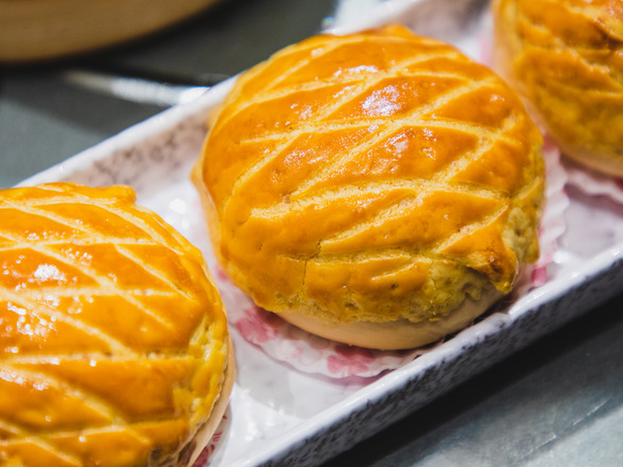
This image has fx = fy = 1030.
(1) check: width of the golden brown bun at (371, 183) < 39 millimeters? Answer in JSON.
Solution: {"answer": false}
